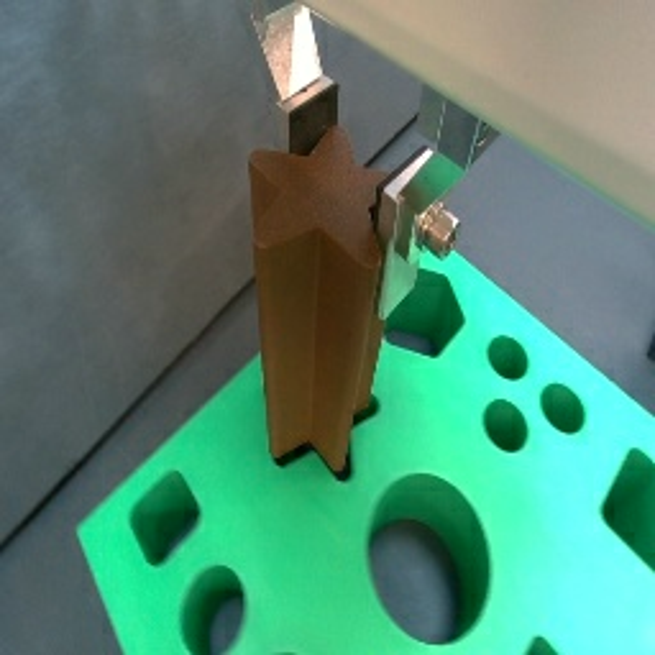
How far off is point column 234, row 459 from whoever took this picture? Spell it out. Eight inches.
Which one is less deep in the scene, point column 633, row 252 or point column 333, row 418? Point column 333, row 418.
What distance is point column 292, row 428 from the camera at? Spell it out. Seven inches.
Looking at this photo, is point column 472, row 362 or point column 405, row 241 farther from where the picture was taken? Point column 472, row 362.
How far does point column 528, row 428 sit from point column 292, row 428? Spell it out. Five inches.
I want to know how far point column 405, row 241 is from point column 472, row 362. Spell it out. Five inches.
Can you tell how far point column 528, row 428 is from the camera? Spell it out. Eight inches.
dist point column 234, row 459 to point column 633, row 252? Spell it out. Thirteen inches.
